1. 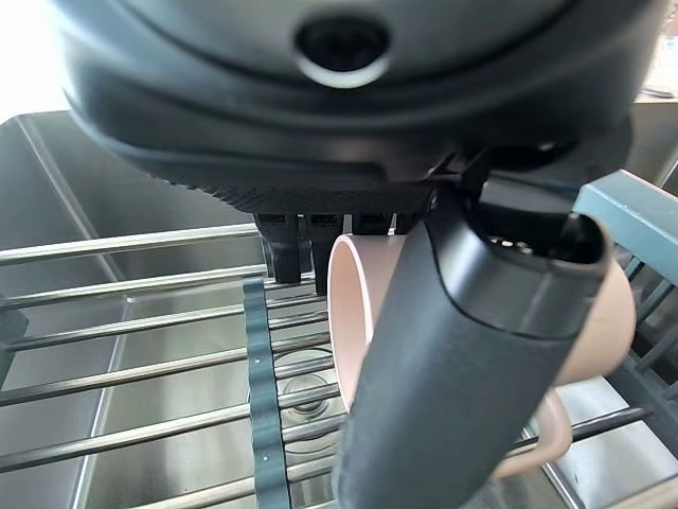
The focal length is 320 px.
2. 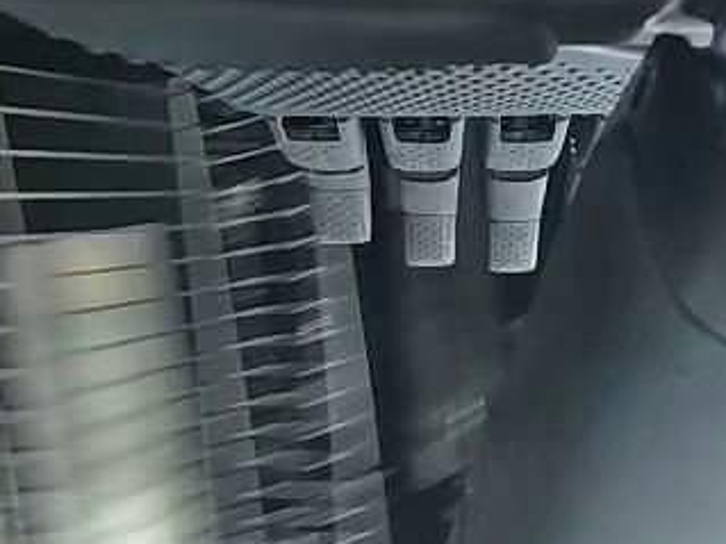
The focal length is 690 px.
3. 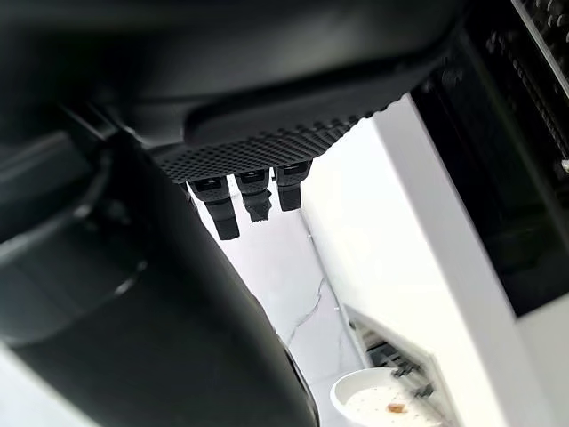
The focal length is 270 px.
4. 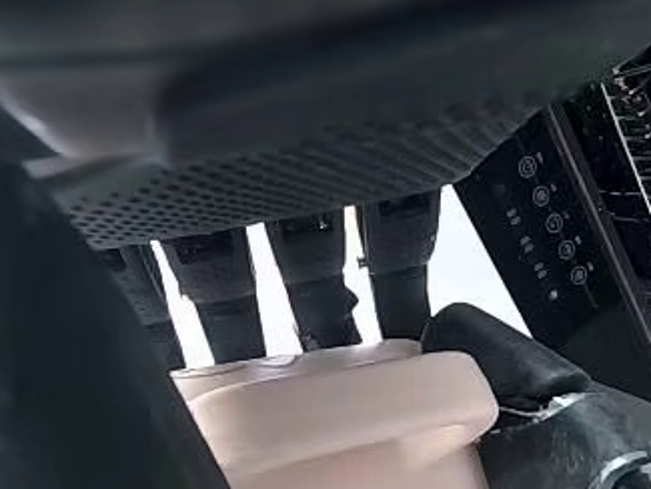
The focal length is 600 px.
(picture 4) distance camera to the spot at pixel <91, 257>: 54 mm
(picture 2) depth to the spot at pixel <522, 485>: 85 mm
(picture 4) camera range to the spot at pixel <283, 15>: 52 mm
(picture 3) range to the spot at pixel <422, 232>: 219 mm
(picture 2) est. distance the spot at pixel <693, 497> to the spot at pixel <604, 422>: 13 mm
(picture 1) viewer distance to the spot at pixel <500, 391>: 65 mm
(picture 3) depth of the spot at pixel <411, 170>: 221 mm
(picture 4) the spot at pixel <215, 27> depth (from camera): 51 mm
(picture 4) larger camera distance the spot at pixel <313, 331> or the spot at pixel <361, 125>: the spot at pixel <313, 331>
